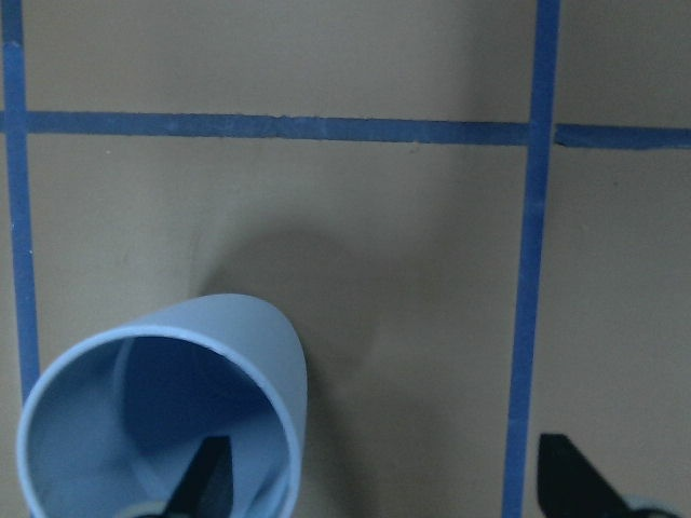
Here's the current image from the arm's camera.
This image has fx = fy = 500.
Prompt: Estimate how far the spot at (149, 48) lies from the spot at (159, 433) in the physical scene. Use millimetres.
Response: Estimated: 166 millimetres.

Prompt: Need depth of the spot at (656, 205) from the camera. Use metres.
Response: It's 0.225 metres away.

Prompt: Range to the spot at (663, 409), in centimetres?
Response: The camera is 23.8 centimetres from the spot at (663, 409).

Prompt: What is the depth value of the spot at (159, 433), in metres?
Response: Depth: 0.201 metres.

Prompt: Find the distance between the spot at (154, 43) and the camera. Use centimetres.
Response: It's roughly 22.1 centimetres from the lens.

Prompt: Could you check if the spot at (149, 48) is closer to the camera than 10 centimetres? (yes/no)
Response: No

